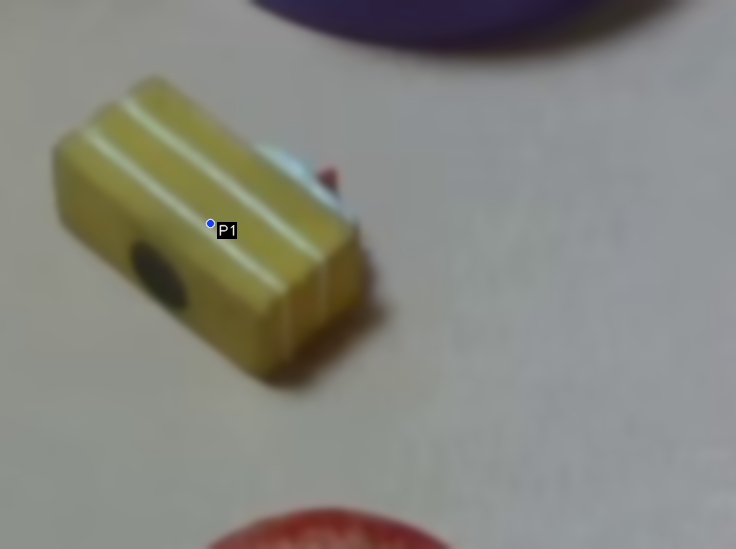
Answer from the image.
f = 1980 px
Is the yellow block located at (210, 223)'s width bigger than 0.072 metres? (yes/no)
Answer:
no
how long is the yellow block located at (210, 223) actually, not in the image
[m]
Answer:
0.070
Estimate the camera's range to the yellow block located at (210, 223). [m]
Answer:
0.420
